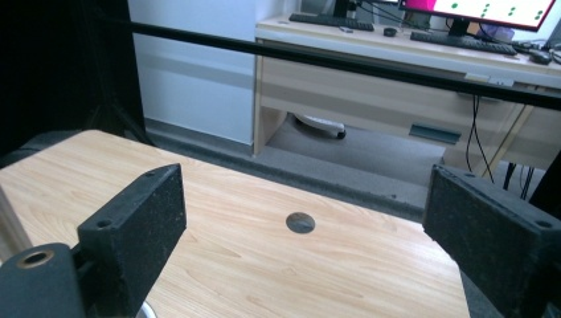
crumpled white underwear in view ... No
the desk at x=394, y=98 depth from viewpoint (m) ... 1.32
